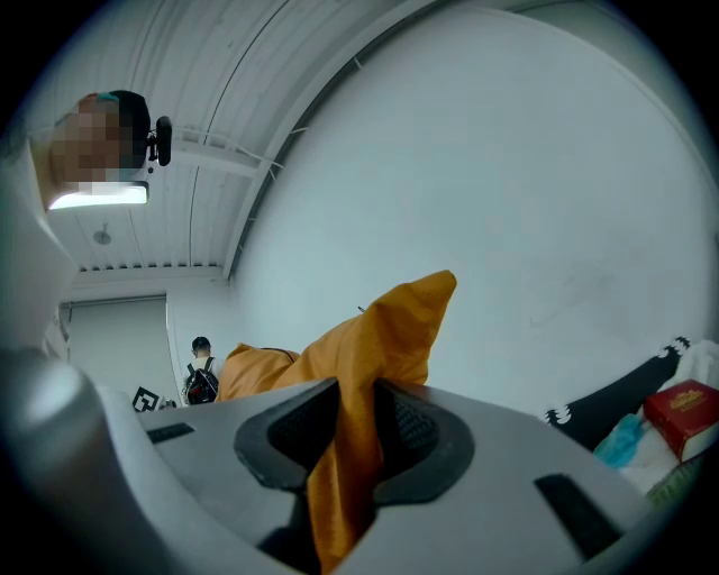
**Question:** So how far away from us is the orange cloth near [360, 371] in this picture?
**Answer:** About 9.4 cm.

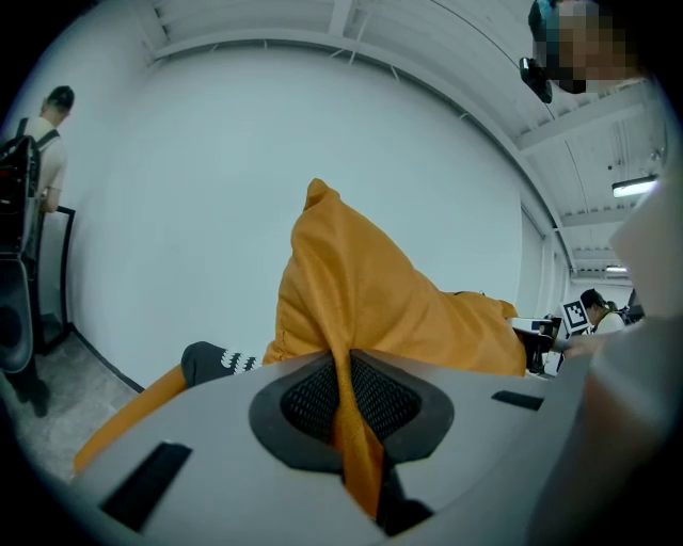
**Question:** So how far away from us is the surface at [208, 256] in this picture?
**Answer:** About 49.8 cm.

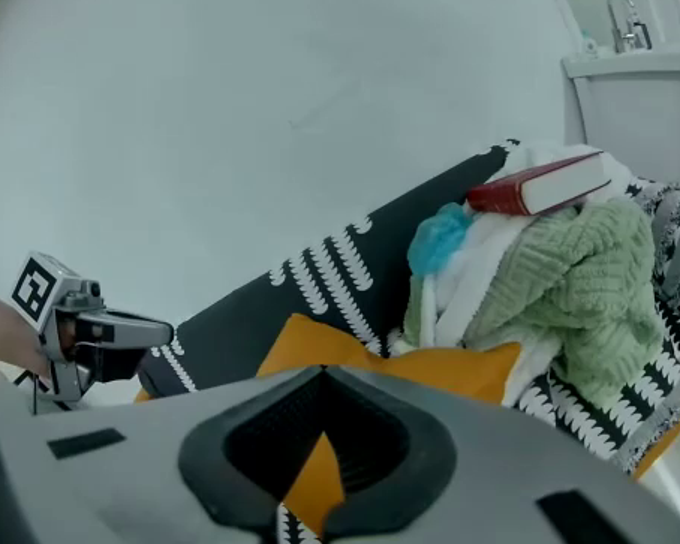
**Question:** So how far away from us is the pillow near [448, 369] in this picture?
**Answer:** About 29.4 cm.

